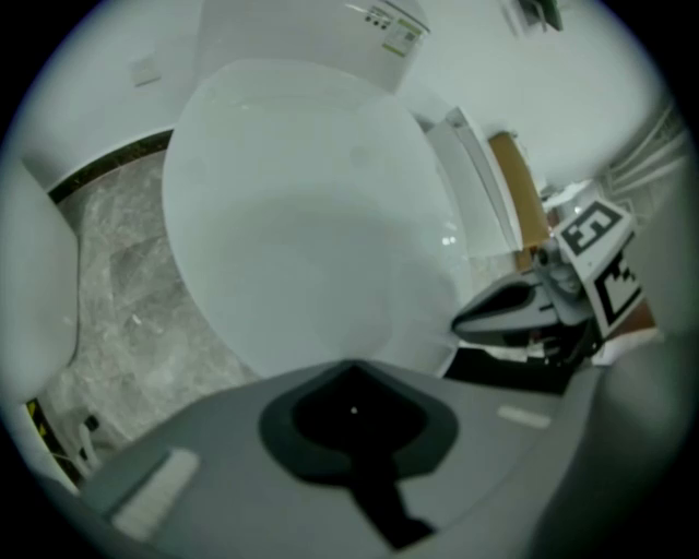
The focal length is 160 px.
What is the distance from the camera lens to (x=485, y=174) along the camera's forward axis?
1.472 feet

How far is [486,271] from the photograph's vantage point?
1431mm

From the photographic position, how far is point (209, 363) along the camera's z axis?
37.4cm

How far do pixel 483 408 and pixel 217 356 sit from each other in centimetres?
60.2

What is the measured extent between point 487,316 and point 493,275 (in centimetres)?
203.8

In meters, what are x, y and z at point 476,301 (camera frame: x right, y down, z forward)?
(0.142, 0.024, 0.158)

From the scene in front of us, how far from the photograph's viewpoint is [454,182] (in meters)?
0.571

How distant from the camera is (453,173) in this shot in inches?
21.84

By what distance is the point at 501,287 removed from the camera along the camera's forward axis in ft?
0.480

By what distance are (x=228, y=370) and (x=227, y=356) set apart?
0.047m

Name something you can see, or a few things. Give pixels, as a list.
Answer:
- toilet lid (307, 219)

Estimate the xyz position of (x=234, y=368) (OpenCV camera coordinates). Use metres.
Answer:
(-0.362, 0.273, 0.409)

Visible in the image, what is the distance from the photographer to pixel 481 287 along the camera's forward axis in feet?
4.379

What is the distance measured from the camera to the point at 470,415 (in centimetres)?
4.1
